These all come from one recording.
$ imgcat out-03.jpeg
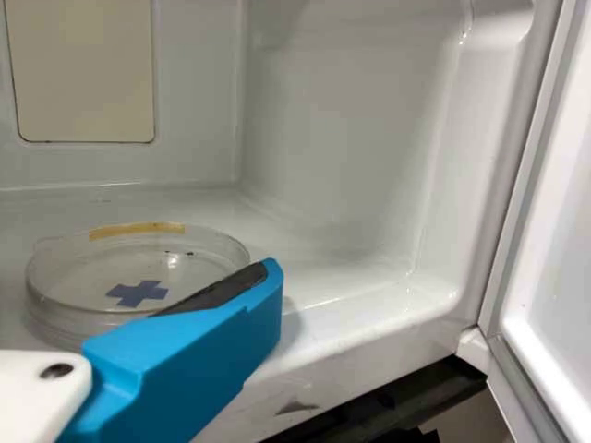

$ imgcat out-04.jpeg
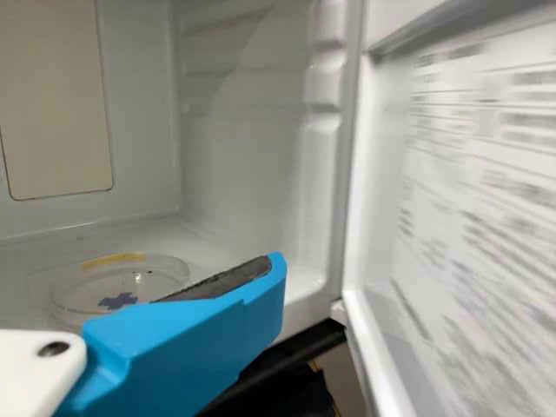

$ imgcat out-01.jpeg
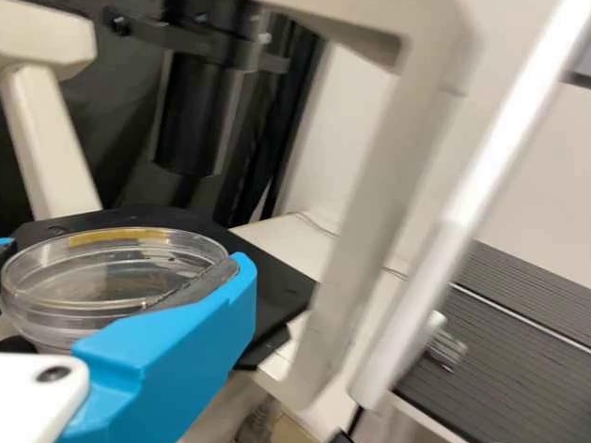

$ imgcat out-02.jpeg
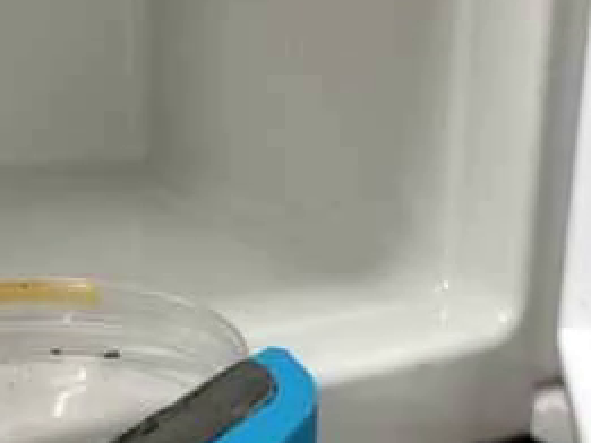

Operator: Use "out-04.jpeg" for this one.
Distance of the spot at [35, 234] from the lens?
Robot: Maybe 376 mm.
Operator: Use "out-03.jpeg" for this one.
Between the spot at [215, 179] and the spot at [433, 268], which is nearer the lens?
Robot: It looks like the spot at [433, 268] is nearer.
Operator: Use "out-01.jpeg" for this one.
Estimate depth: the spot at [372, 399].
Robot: Around 261 mm.
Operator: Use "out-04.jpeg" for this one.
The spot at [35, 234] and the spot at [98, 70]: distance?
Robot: Estimated: 166 mm.
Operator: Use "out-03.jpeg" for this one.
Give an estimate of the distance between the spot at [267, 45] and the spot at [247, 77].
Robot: It comes to 35 mm.
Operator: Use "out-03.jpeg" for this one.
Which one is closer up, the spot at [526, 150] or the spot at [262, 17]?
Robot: The spot at [526, 150] is nearer the lens.
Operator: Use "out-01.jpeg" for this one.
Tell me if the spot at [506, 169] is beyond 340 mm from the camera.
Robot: nope
